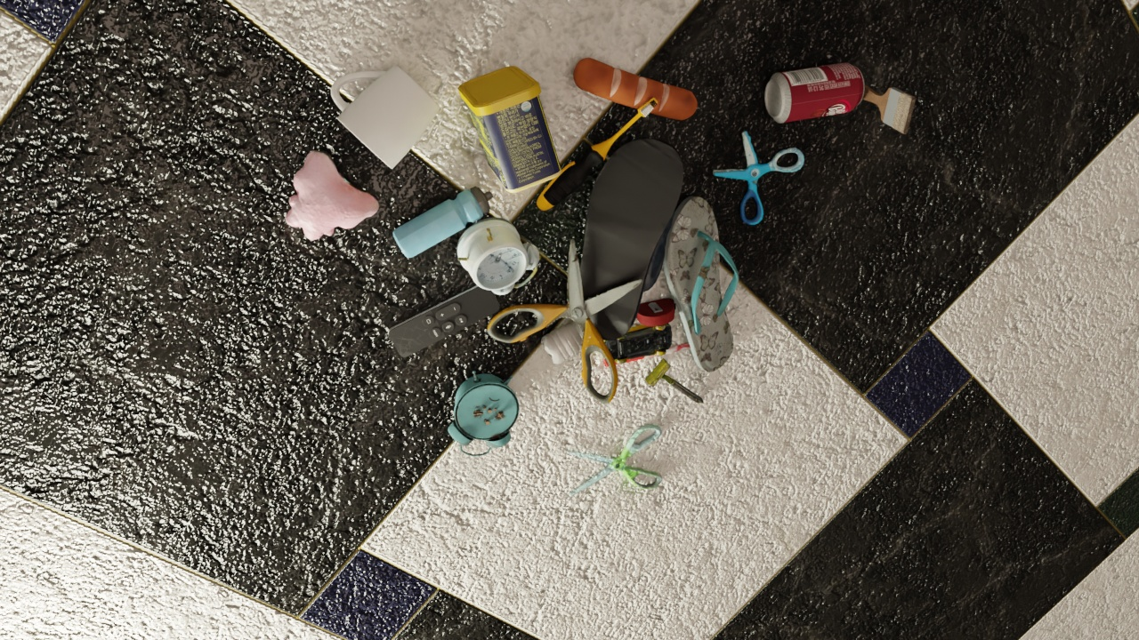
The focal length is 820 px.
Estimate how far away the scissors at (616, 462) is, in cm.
124.2
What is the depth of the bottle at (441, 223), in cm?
100.4
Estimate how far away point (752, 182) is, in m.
1.105
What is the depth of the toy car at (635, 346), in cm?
115.2
